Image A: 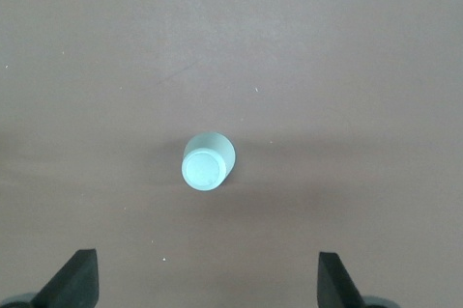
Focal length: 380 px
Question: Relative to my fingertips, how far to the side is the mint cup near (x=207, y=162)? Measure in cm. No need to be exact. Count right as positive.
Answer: -2

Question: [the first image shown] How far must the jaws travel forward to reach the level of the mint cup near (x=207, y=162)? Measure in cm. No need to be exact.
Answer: 30

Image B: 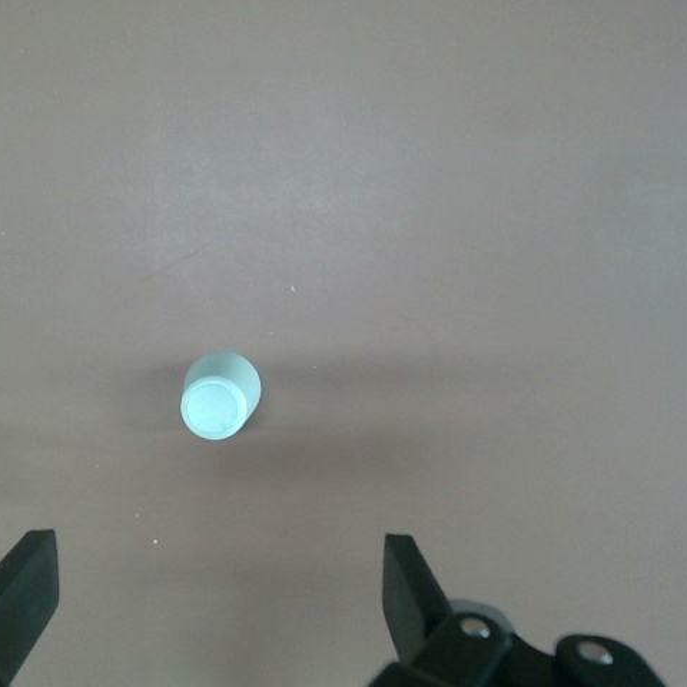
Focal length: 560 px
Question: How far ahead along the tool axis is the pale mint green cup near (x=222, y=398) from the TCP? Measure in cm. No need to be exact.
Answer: 30

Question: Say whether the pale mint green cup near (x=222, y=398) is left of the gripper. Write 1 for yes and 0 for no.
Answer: 1

